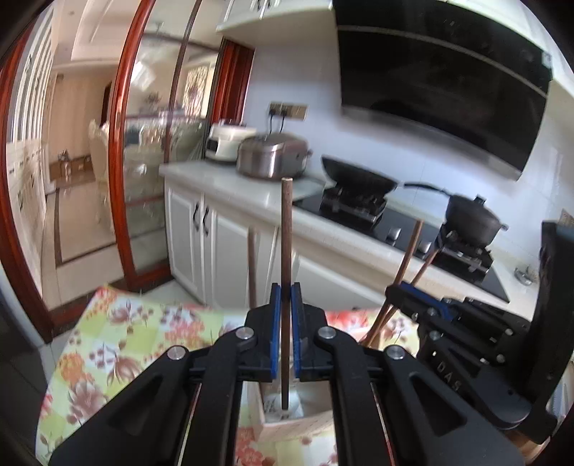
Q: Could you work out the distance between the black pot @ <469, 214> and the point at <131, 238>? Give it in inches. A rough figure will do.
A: Best guess: 65 in.
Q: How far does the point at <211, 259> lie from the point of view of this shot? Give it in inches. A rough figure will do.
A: The point at <211, 259> sits about 38 in away.
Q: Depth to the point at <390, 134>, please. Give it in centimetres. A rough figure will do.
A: 90 cm from the camera.
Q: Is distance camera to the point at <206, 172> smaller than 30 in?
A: no
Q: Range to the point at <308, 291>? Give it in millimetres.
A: I'd estimate 705 mm.
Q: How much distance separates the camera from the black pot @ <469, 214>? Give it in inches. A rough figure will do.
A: Maybe 20 in.
